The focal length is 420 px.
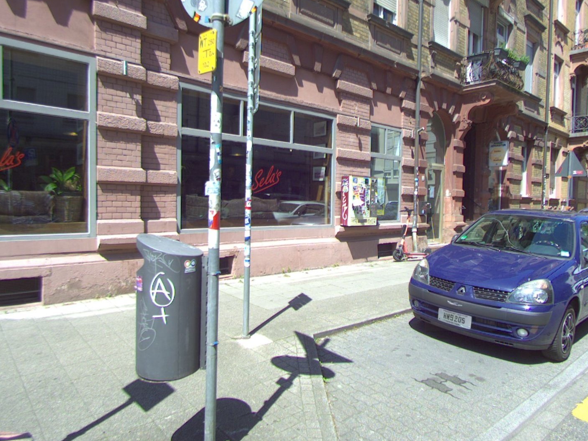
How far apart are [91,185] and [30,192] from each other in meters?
0.68

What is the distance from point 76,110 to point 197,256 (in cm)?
261

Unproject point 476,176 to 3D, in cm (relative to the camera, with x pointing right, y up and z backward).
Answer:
(570, 134, -1304)

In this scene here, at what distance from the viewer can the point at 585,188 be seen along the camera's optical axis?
67.3 ft

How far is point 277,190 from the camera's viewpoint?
10915mm

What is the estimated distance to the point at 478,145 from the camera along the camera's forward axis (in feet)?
43.2

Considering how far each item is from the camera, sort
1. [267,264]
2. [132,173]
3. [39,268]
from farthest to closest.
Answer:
1. [267,264]
2. [132,173]
3. [39,268]

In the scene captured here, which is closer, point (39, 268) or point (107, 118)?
point (39, 268)

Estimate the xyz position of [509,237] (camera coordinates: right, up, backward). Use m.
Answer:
(3.09, -0.23, -6.01)

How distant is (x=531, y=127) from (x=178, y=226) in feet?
47.1

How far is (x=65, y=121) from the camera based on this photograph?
19.0 feet

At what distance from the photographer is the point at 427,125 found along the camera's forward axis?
12.6 m

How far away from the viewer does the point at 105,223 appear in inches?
220

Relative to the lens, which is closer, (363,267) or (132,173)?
(132,173)

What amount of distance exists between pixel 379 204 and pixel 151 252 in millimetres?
5591

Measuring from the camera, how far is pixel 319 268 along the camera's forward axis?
819 cm

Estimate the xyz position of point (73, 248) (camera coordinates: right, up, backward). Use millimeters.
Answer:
(-2794, -343, -5239)

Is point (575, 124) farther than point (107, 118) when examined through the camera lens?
Yes

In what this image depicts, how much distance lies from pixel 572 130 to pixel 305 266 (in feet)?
55.6

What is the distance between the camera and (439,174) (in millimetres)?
11937

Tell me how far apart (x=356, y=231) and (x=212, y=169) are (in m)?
5.46

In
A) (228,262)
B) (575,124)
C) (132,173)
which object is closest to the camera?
(132,173)

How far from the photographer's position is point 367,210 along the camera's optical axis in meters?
8.97
